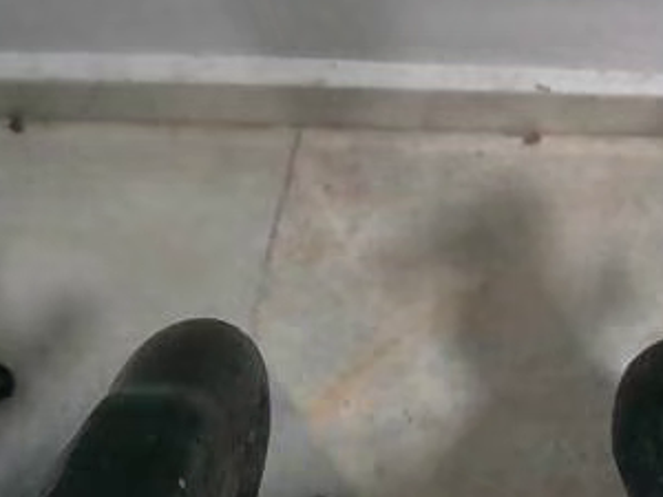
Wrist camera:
line length the spot at (237, 226) to the spot at (573, 367) (inches): 11.0
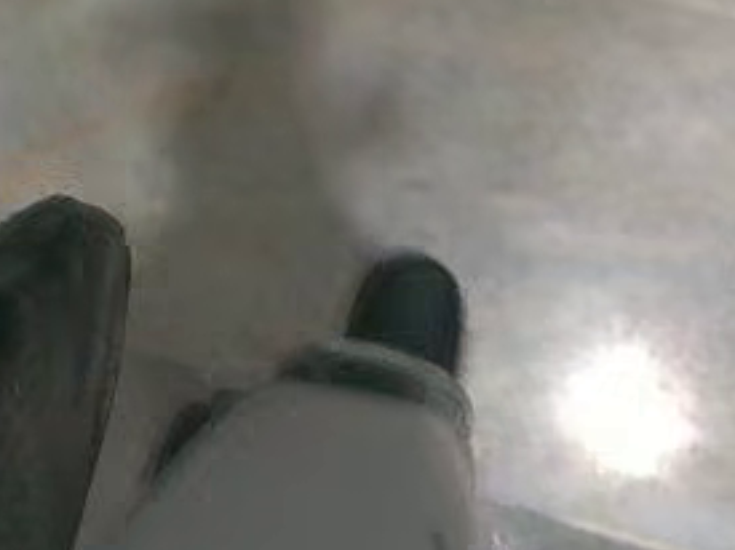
line length the spot at (546, 1) to the spot at (557, 68) (inches): 1.6
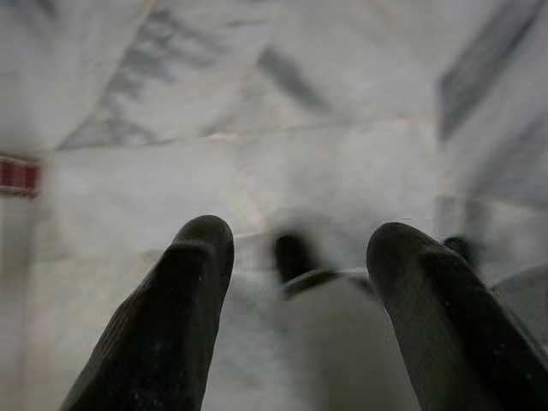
line length the spot at (380, 143) to the spot at (134, 62) (inches): 20.1
